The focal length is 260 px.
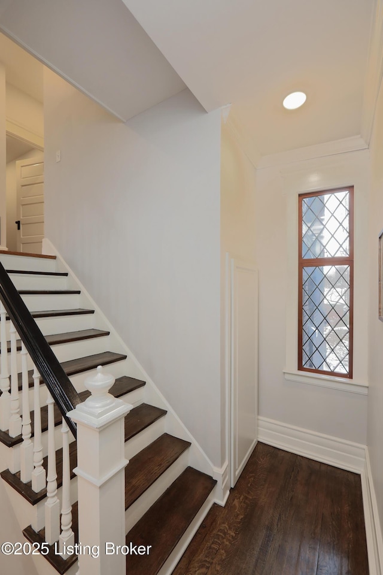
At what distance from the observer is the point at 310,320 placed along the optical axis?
232cm

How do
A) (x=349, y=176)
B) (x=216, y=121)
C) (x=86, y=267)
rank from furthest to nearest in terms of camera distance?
(x=86, y=267), (x=349, y=176), (x=216, y=121)

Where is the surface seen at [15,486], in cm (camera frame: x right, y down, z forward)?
(-81, 91, 120)

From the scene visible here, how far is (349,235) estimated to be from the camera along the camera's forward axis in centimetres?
215

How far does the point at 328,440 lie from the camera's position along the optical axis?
2.14m

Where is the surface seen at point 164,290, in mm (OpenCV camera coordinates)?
(-204, 20, 1951)

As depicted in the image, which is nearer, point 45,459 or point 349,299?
point 45,459

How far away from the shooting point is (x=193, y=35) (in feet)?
4.11

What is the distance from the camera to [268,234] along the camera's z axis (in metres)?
2.41

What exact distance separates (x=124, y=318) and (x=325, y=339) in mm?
1747

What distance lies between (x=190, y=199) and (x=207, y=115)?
557 millimetres

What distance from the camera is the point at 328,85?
5.21 ft

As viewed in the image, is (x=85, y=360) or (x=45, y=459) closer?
(x=45, y=459)

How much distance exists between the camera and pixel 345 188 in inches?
85.4

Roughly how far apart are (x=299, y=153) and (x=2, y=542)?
3.26 meters

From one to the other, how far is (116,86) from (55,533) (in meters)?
2.52

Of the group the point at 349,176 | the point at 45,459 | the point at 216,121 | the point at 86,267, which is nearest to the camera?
the point at 45,459

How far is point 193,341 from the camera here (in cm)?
181

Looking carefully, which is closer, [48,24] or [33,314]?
[48,24]

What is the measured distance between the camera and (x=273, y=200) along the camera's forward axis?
240cm

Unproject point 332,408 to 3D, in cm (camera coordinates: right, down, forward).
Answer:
(116, 99, 215)

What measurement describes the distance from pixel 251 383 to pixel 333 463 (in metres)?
0.87

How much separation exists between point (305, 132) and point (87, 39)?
5.23 ft
